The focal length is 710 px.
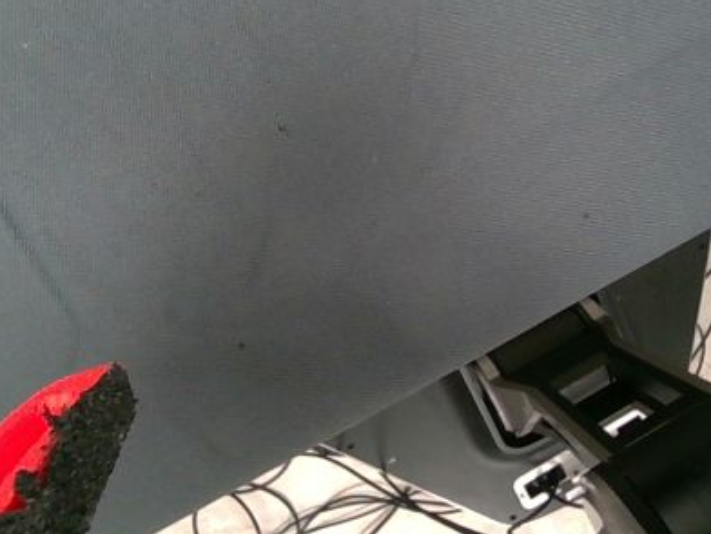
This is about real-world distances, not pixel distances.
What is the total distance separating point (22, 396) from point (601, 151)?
0.172 m

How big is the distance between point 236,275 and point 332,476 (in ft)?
3.784

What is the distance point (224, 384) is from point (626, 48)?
0.147 metres

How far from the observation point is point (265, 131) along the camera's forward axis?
0.594 ft

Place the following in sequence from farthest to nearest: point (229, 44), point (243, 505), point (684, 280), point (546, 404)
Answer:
point (243, 505) → point (684, 280) → point (546, 404) → point (229, 44)

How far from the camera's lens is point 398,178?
19.1 cm

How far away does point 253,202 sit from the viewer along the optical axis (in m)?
0.187

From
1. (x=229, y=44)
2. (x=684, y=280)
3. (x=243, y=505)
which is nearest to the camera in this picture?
(x=229, y=44)

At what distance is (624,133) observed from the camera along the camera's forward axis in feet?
0.653

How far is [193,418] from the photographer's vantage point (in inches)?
8.03

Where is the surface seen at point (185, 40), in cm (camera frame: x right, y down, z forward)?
(-4.0, -5.4, 17.0)

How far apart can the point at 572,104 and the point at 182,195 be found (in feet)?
0.357

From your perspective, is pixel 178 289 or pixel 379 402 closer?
pixel 178 289

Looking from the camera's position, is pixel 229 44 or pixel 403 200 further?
pixel 403 200

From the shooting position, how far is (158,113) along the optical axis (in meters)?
0.175

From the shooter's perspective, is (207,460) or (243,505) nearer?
(207,460)

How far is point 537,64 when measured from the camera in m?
0.187

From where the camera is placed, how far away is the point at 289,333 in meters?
0.201

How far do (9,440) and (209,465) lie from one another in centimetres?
13.4

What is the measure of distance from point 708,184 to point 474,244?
0.078 meters

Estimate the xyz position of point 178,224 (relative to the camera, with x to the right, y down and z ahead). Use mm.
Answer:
(-45, -11, 185)

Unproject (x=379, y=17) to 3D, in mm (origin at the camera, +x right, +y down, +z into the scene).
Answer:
(6, -63, 176)

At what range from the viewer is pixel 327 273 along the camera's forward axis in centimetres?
19.7
